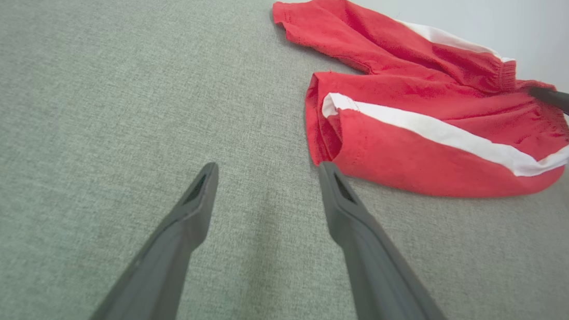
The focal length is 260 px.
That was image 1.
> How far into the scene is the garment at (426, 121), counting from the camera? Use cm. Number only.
18.7
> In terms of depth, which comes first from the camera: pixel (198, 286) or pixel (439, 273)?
pixel (198, 286)
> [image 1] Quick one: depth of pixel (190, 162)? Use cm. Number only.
13.4
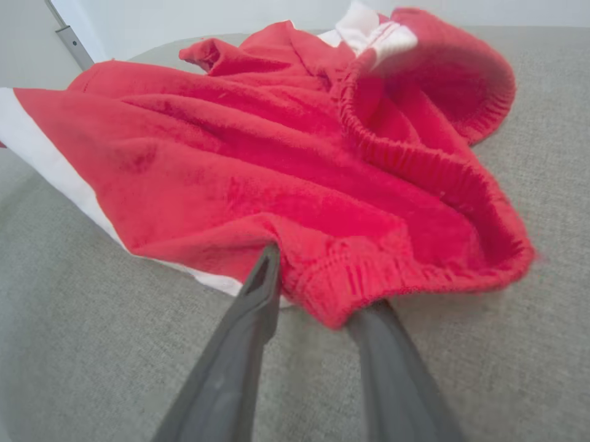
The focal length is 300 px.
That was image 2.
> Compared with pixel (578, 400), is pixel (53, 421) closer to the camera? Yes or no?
no
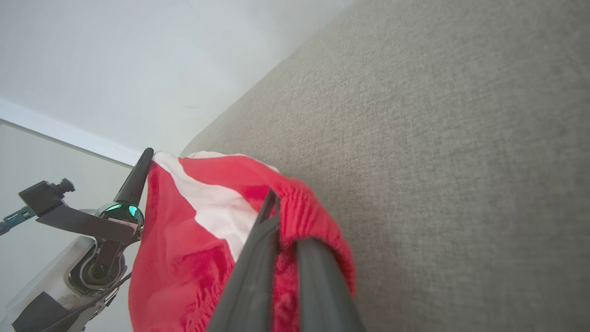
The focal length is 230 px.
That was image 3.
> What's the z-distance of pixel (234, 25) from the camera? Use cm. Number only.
43.7
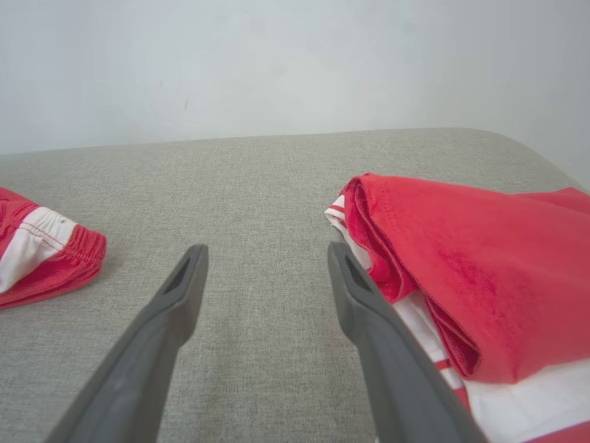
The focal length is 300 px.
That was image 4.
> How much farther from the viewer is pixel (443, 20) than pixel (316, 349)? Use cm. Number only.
28.2
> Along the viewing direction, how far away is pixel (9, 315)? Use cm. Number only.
15.7
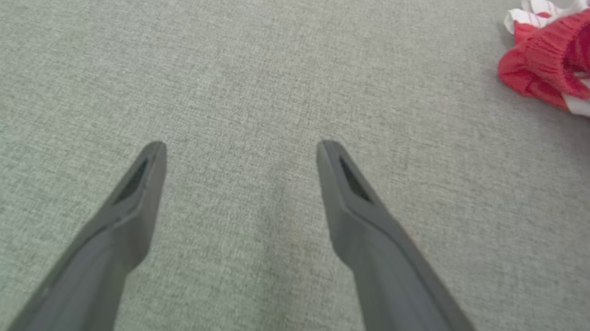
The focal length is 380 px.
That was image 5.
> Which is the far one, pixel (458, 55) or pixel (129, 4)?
pixel (458, 55)
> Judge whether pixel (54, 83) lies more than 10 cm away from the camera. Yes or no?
yes
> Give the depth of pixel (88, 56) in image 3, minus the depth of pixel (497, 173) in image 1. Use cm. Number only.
28.7
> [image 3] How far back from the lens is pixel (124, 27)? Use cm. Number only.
44.0
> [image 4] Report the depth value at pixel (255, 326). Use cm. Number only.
15.7
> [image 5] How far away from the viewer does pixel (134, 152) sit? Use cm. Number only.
14.2
